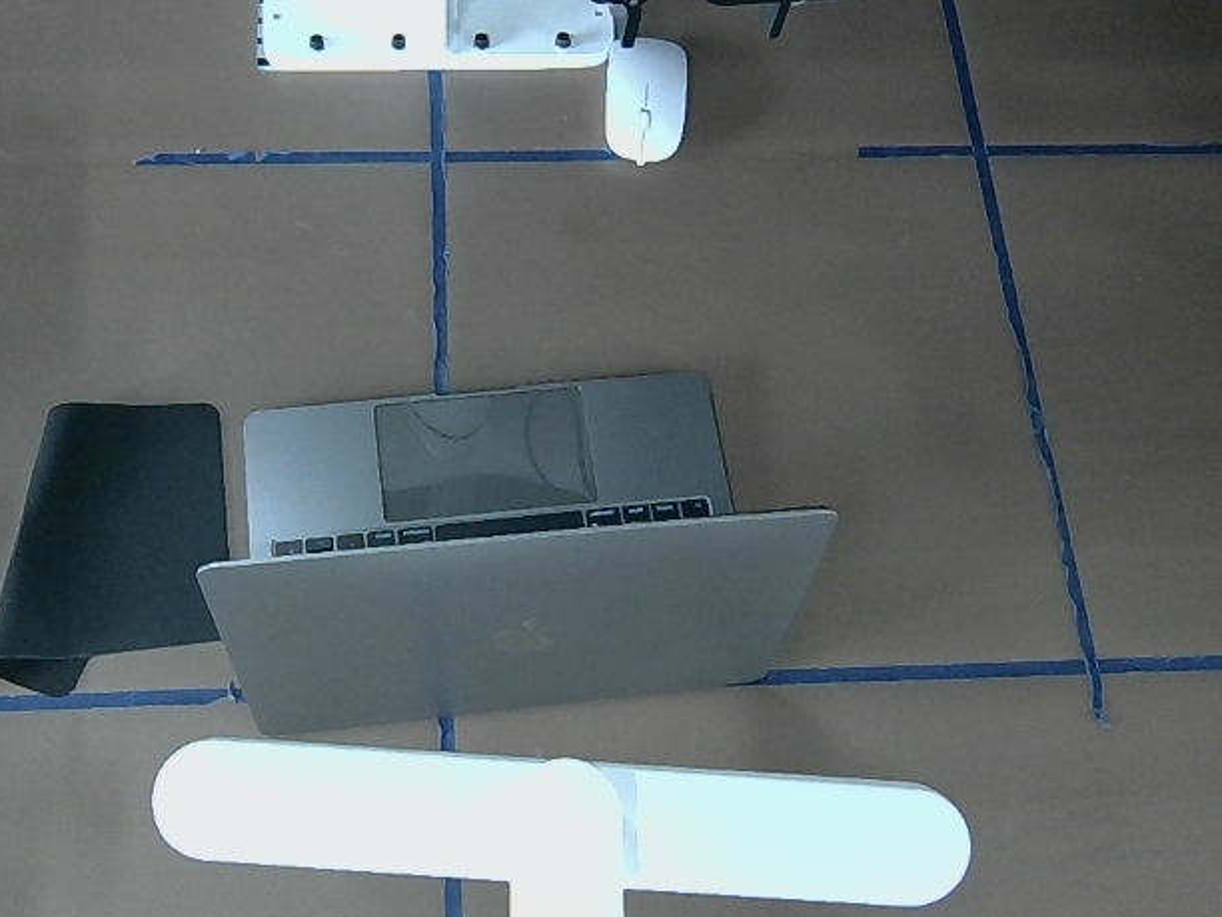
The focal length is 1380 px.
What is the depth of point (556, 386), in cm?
91.8
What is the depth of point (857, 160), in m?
1.016
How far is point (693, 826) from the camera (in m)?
0.465
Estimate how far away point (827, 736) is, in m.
0.832
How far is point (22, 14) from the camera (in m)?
1.031
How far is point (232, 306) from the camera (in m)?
0.940
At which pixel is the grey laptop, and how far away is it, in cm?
(416, 560), 64.8 cm
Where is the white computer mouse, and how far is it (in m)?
(647, 78), 1.007 m
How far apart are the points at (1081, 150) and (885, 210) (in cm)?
16.2
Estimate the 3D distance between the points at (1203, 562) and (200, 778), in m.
0.691
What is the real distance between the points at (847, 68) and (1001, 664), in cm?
48.1
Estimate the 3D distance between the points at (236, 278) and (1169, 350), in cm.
65.1
